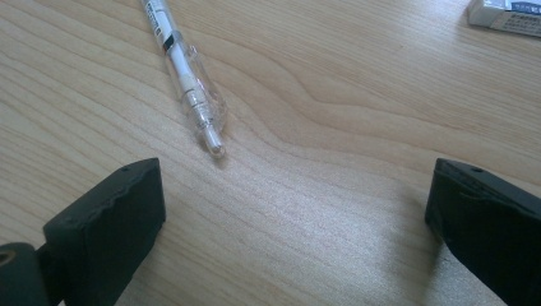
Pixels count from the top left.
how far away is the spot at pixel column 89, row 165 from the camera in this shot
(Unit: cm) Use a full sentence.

The spot at pixel column 89, row 165 has a depth from the camera of 10.7 centimetres.

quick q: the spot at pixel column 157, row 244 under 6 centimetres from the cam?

no

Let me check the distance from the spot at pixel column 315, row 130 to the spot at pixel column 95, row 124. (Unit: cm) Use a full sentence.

Between the spot at pixel column 315, row 130 and the spot at pixel column 95, row 124, the distance is 9.2 centimetres.

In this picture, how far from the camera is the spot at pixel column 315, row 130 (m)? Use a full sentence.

The spot at pixel column 315, row 130 appears at a camera distance of 0.114 metres.

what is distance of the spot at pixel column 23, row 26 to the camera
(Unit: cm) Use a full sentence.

The spot at pixel column 23, row 26 appears at a camera distance of 14.2 centimetres.

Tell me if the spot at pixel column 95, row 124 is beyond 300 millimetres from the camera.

no

